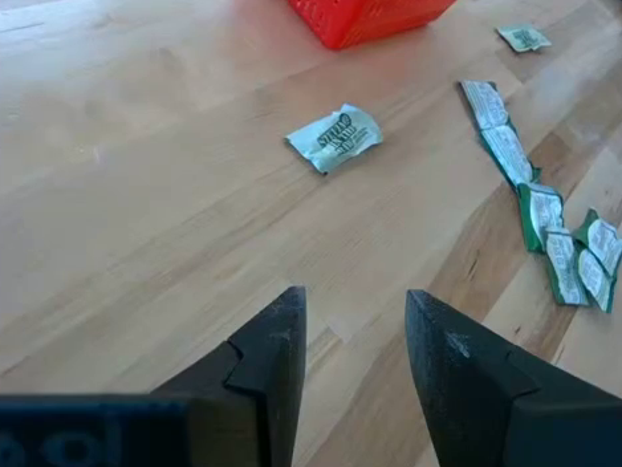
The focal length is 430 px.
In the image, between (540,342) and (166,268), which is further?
(540,342)

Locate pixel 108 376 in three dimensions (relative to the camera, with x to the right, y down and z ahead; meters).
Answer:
(-0.072, 0.051, 0.153)

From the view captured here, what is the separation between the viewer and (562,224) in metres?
0.284

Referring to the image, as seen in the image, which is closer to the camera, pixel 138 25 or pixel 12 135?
pixel 12 135

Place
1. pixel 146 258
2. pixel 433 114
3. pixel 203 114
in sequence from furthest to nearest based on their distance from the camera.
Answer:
pixel 433 114 → pixel 203 114 → pixel 146 258

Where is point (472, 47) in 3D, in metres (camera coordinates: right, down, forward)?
(0.136, -0.156, 0.356)

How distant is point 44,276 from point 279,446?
0.424 ft

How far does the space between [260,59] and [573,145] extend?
0.867 ft

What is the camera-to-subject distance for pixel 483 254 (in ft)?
0.819

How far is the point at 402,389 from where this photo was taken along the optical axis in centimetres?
19.2

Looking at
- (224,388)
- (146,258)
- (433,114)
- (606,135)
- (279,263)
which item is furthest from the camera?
(606,135)

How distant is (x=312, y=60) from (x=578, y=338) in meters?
0.234

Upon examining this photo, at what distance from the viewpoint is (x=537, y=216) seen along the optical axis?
0.904 feet

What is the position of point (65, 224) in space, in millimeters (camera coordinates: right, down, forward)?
(-97, -3, 172)

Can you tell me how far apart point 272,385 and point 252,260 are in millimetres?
130

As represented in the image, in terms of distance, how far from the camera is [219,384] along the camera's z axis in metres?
0.061

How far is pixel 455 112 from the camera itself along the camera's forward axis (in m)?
0.304

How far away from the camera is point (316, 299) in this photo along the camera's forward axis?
19.7 cm

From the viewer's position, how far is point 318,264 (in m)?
0.205

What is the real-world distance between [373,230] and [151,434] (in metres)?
0.198

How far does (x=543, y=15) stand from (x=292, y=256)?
16.79 inches

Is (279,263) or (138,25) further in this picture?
(138,25)

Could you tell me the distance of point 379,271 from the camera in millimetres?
217
